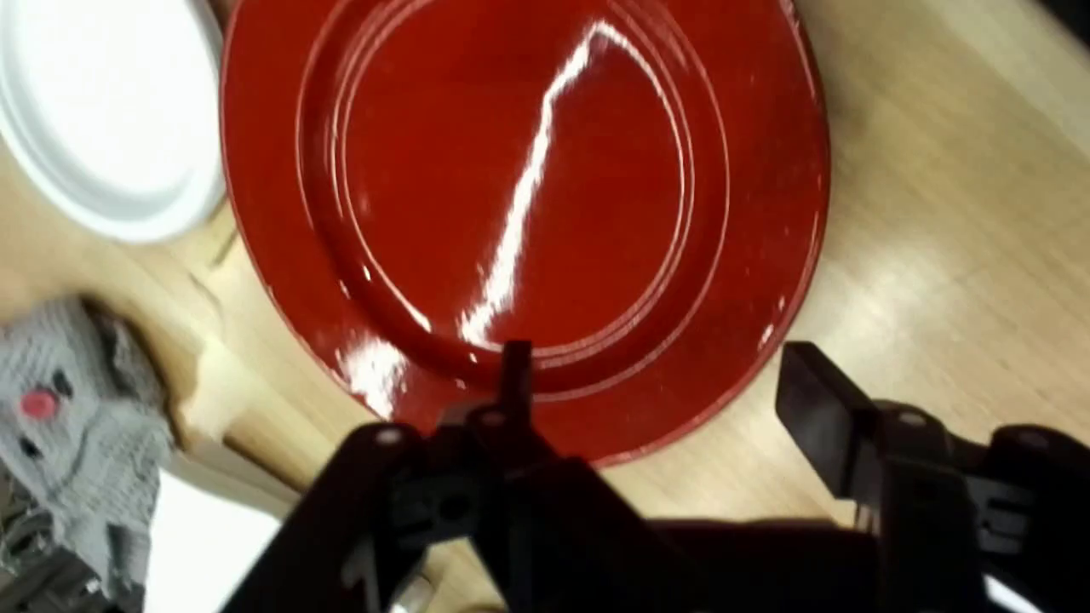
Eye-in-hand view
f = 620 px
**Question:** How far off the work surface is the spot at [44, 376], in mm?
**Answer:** 31mm.

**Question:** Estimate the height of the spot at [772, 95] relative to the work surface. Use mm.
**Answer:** 17mm.

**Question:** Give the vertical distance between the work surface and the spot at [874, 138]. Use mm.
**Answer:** 0mm.

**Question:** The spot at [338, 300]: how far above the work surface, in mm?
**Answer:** 19mm.

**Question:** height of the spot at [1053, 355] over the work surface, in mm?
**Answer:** 0mm.

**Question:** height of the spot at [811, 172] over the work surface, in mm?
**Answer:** 21mm.

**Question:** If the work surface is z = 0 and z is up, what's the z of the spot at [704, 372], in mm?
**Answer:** 22mm.

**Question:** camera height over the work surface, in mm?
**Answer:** 259mm.

